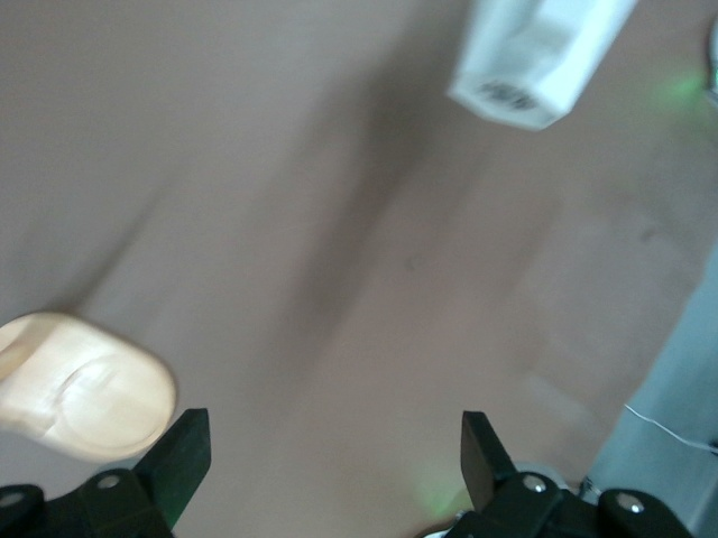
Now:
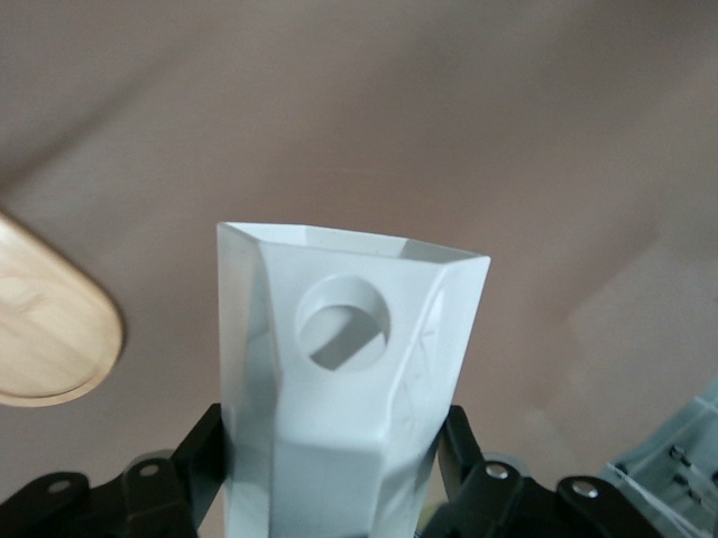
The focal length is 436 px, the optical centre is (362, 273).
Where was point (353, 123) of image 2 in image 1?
[291, 194]
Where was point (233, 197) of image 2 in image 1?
[225, 267]
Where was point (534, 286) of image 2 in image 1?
[475, 269]
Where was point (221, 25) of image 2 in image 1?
[187, 163]
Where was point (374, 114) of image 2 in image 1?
[303, 184]
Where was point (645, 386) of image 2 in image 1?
[621, 327]
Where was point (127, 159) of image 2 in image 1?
[150, 263]
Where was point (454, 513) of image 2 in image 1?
on the gripper
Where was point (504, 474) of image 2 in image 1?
on the gripper
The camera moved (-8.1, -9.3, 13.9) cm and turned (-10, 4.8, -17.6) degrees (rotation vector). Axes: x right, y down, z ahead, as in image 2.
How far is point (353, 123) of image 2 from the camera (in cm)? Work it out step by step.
In image 1: (291, 194)
Lens distortion: small
Without the rotation = (291, 194) rotated by (10, -4.8, 17.6) degrees = (290, 86)
Shift in x = 290 - 353 = -63 px
Pixels from centre = 290 - 362 = -72 px
Depth = (focal length × move right - pixels from centre × move ahead) / shift = (436 × (-8.1) - (-72) × 13.9) / (-63) = (-3531.6 - (-1000.8)) / (-63) = -2530.8 / (-63) = 40.2 cm
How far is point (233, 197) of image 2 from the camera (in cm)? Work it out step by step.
In image 1: (225, 267)
Lens distortion: small
Without the rotation = (225, 267) rotated by (10, -4.8, 17.6) degrees = (201, 140)
Shift in y = 140 - 197 = -57 px
Pixels from centre = 140 - 273 = -133 px
Depth = (focal length × move down - pixels from centre × move ahead) / shift = (436 × (-9.3) - (-133) × 13.9) / (-57) = (-4054.8 - (-1848.7)) / (-57) = -2206.1 / (-57) = 38.7 cm
